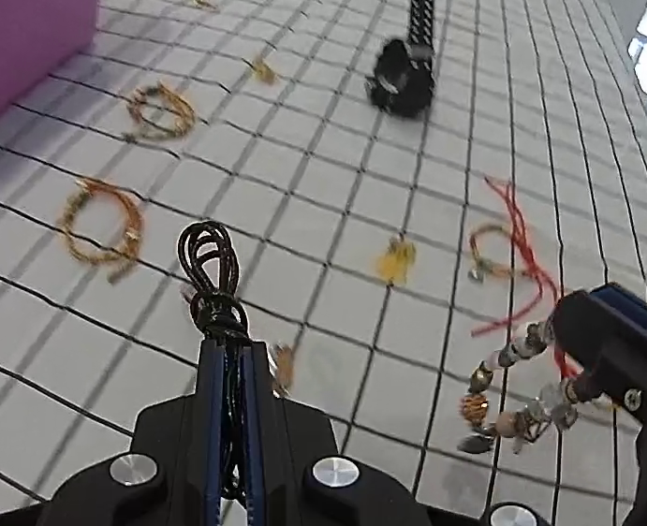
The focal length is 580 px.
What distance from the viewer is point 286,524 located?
0.074 m

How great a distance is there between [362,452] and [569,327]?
0.469 ft

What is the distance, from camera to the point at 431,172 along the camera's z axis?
419mm

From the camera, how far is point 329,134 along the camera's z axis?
42.4 centimetres

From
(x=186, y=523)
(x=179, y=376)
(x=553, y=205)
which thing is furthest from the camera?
(x=553, y=205)

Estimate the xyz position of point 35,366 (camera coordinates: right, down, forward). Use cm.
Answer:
(-13.8, 5.3, 25.1)

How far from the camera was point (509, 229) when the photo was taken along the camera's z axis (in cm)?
39.4

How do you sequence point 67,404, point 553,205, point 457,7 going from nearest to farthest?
point 67,404, point 553,205, point 457,7

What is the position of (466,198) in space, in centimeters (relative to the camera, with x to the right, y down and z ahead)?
(10.4, -4.5, 40.6)

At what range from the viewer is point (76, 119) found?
1.244ft

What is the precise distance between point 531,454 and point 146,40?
447 millimetres

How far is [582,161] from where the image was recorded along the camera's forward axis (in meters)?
0.484

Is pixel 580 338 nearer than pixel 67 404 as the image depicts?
Yes

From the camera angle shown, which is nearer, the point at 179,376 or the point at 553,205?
the point at 179,376

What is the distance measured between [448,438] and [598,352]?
0.151m

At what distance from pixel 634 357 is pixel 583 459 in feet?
0.616

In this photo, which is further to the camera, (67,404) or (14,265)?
(14,265)

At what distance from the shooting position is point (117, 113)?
0.393 meters

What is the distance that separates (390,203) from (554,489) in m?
0.213

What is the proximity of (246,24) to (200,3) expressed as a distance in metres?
0.066

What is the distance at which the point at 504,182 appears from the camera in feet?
1.416

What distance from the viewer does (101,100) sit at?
40.0cm

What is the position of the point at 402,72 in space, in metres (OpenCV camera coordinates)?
(0.071, -0.161, 0.473)
